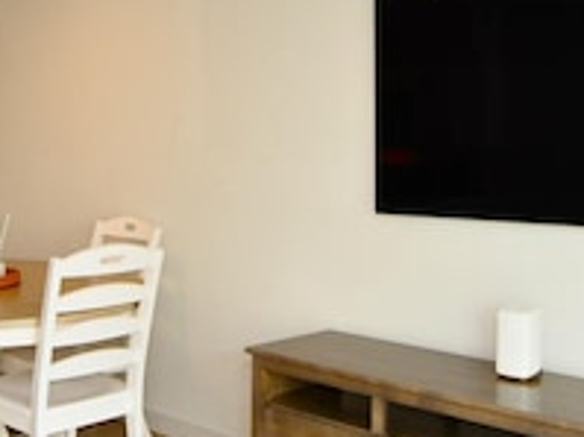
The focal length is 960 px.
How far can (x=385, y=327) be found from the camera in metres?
3.35

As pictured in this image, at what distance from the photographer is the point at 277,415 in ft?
10.2

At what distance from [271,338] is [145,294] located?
0.63m

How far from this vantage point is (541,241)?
289cm

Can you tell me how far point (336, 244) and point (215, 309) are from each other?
75 cm

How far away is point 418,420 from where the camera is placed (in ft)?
9.55

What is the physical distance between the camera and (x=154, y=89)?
430cm

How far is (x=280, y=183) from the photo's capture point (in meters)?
3.74

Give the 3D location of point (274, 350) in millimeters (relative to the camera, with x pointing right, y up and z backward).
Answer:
(-55, -438, -3148)

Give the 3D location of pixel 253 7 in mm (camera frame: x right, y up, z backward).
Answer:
(-144, 822, -3818)

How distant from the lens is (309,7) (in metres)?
3.61

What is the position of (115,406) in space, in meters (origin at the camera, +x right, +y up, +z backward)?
(-0.62, -0.66, -3.38)

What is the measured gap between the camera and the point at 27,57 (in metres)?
5.05

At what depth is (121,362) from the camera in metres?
3.39

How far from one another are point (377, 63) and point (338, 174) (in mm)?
430

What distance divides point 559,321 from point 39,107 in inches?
122

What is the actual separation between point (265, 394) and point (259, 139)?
43.7 inches

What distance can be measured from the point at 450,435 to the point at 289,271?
3.78 ft
